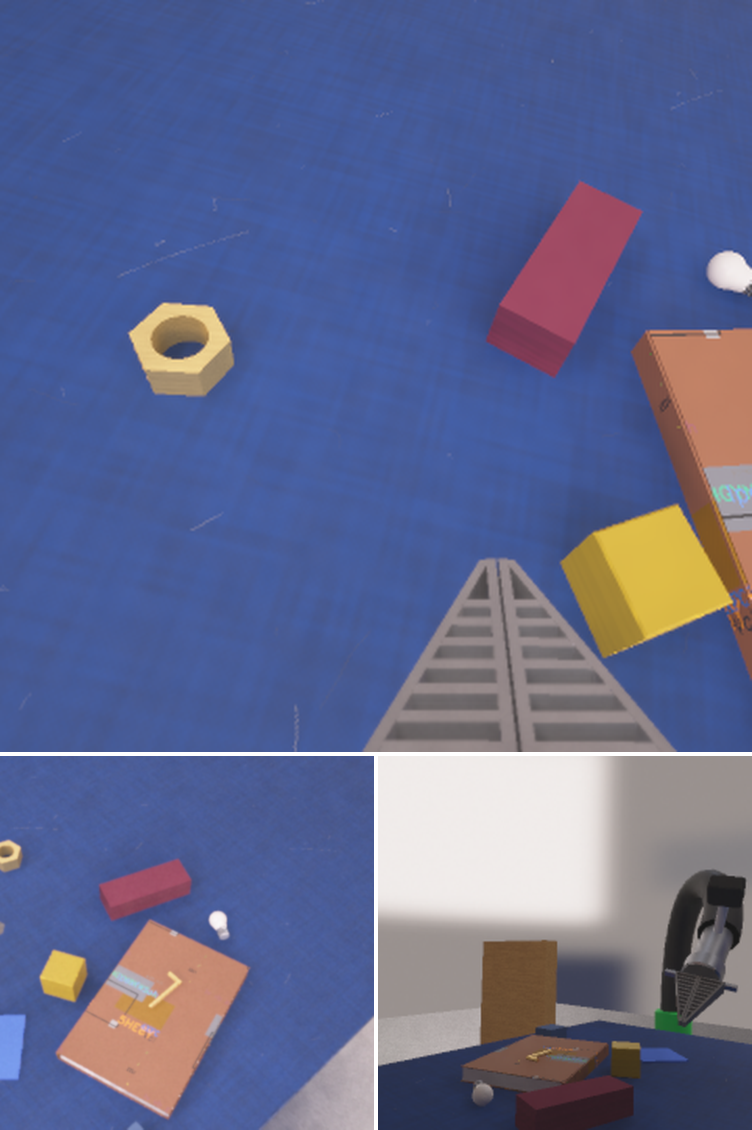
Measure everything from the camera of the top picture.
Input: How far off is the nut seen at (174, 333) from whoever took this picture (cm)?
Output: 26.5 cm
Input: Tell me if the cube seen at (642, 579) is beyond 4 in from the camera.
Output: yes
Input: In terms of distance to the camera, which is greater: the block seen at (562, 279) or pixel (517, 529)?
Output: the block seen at (562, 279)
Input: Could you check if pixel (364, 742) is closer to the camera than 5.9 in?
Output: no
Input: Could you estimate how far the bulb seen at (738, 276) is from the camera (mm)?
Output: 305 mm
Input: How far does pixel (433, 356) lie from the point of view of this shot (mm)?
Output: 278 mm
